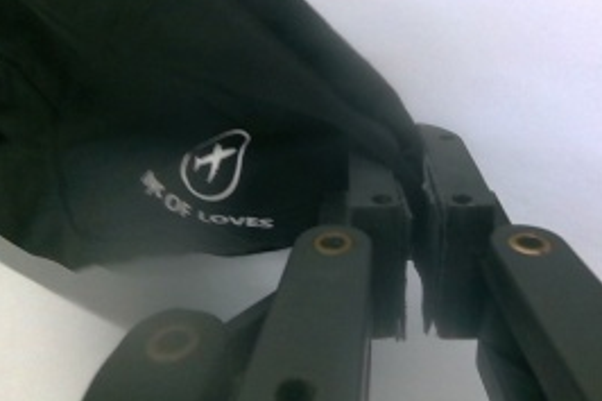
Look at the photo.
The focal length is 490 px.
how wide would u say the logo located at [211, 161] is
Give it in centimetres.
Answer: 1.6 cm.
depth of the logo located at [211, 161]
Give it in centimetres.
Answer: 14.1 cm.
